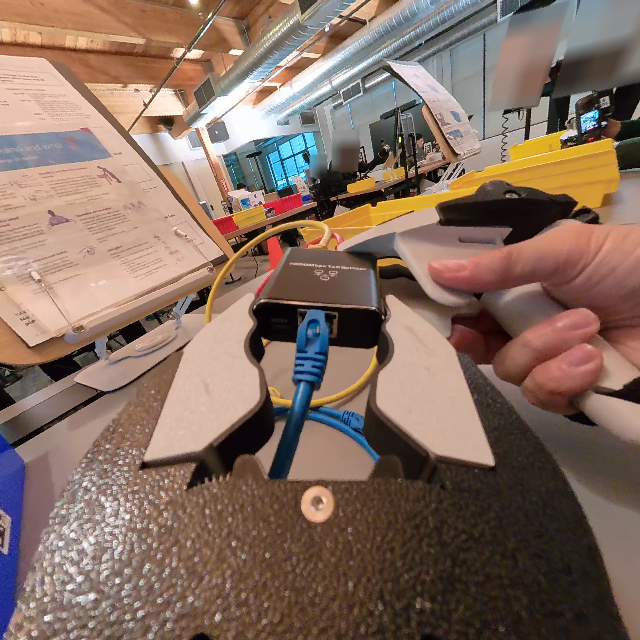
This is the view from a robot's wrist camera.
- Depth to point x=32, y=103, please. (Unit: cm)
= 40.1
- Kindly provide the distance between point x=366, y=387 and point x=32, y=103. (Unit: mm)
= 628
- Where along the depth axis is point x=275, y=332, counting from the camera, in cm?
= 11.9
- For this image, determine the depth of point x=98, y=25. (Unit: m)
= 3.084
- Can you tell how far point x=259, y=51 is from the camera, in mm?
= 3745
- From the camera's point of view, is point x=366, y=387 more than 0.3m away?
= No
